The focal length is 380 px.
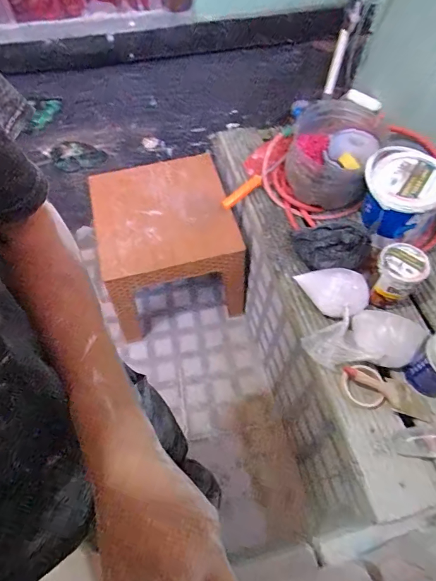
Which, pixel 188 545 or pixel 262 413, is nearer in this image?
pixel 188 545

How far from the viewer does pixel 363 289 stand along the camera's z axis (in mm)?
919

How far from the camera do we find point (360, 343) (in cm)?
86.7

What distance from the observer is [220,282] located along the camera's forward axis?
1.547 m

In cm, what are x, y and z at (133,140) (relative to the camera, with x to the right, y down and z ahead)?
(-29.1, -51.4, 126.7)

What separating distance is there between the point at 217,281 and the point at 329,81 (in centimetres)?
81.2

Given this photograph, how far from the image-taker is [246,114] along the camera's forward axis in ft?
4.234

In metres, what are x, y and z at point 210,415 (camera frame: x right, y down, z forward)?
(-0.028, 0.447, 1.389)

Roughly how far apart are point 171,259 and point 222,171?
377 mm

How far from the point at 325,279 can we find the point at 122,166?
0.840 metres

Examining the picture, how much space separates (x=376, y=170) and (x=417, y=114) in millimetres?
462

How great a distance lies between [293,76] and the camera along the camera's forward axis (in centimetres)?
120.0

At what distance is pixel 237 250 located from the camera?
1.143 meters

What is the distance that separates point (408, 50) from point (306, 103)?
0.296 metres

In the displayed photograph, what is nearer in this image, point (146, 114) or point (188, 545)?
point (188, 545)

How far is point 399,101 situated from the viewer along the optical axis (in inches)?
47.75

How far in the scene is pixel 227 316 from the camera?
153.5 cm

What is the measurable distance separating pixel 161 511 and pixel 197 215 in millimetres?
1035

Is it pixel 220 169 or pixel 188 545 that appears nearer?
pixel 188 545

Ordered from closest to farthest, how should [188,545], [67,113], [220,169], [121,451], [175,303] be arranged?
[188,545] → [121,451] → [67,113] → [220,169] → [175,303]

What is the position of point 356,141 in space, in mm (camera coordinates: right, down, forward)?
(364, -393, 997)

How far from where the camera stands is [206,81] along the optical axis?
114.0cm

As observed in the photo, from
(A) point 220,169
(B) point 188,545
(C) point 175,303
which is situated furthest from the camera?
(C) point 175,303
